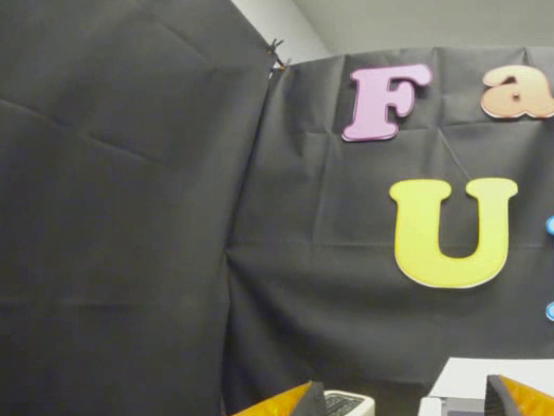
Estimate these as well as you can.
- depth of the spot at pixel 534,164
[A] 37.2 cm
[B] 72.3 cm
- [B] 72.3 cm
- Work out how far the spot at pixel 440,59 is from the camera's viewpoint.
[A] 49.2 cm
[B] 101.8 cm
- [B] 101.8 cm
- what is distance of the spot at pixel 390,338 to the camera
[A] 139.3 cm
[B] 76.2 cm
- [B] 76.2 cm
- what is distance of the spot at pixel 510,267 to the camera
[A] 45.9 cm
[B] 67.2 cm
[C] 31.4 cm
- [B] 67.2 cm
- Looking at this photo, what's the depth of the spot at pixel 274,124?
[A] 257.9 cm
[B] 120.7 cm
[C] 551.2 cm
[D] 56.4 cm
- [B] 120.7 cm
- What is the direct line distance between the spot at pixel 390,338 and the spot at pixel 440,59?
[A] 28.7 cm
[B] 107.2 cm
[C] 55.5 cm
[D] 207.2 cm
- [B] 107.2 cm
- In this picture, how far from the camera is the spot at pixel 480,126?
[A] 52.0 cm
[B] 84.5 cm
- [B] 84.5 cm
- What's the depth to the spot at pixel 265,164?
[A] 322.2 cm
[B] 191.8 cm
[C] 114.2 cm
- [C] 114.2 cm
